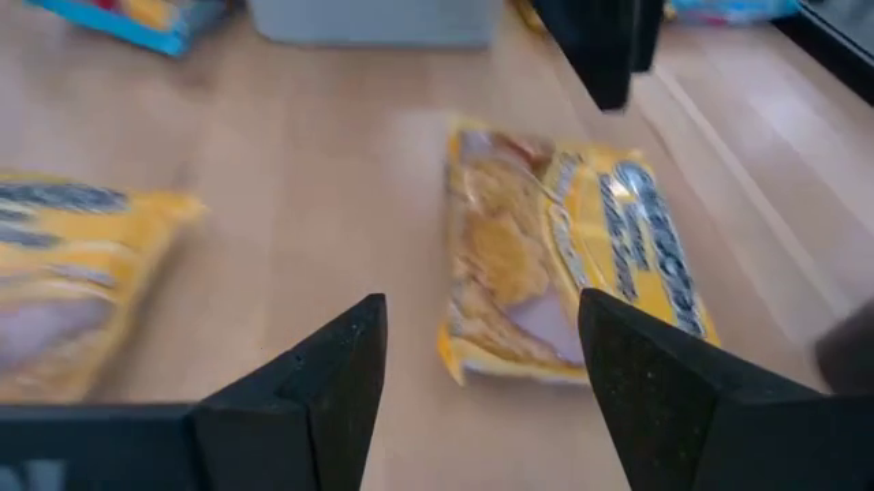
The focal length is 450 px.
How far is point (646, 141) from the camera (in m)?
0.29
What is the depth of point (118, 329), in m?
0.16
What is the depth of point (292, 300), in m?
0.20
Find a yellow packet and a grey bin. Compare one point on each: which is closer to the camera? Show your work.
Yellow packet: pixel (86, 233), depth ≈ 17.2 cm
Grey bin: pixel (332, 22), depth ≈ 30.8 cm
Compare the depths: 17.2 < 30.8
Closer: yellow packet
